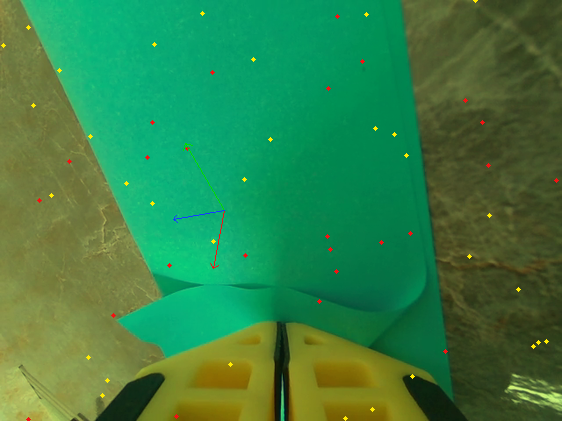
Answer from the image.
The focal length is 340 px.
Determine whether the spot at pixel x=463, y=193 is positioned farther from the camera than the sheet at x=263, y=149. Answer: No.
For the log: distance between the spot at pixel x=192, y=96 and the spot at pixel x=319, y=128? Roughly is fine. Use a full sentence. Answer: The 3D distance between the spot at pixel x=192, y=96 and the spot at pixel x=319, y=128 comes to 3 cm.
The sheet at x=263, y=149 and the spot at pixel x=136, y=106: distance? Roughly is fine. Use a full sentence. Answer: As the crow flies, the sheet at x=263, y=149 to the spot at pixel x=136, y=106 is 4 cm.
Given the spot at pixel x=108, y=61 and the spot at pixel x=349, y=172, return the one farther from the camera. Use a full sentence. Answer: Of the spot at pixel x=108, y=61 and the spot at pixel x=349, y=172, the camera is farther from the spot at pixel x=108, y=61.
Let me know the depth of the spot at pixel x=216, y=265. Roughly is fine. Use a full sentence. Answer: The z-distance from the camera to the spot at pixel x=216, y=265 is 10 cm.
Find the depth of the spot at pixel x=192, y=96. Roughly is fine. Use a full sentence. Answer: The distance between the camera and the spot at pixel x=192, y=96 comes out to 8 cm.
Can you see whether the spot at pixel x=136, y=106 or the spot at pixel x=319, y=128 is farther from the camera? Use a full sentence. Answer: Comparing the spot at pixel x=136, y=106 with the spot at pixel x=319, y=128, the object at greater depth is the spot at pixel x=136, y=106.
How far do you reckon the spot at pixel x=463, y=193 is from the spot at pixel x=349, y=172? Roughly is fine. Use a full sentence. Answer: The distance from the spot at pixel x=463, y=193 to the spot at pixel x=349, y=172 is 2 cm.
